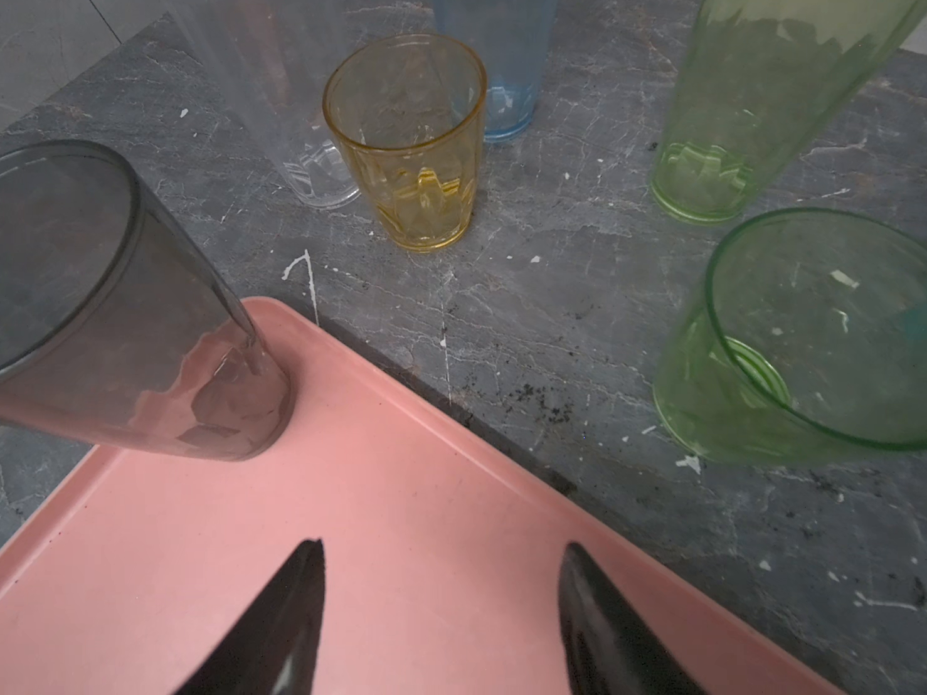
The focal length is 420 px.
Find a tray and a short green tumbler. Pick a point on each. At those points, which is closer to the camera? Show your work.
Tray: at (129, 573), depth: about 21.1 cm
Short green tumbler: at (899, 356), depth: about 15.4 cm
Compare the depths: 15.4 < 21.1
Closer to the camera: short green tumbler
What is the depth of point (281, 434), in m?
0.232
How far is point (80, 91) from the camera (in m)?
0.406
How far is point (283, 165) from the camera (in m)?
0.271
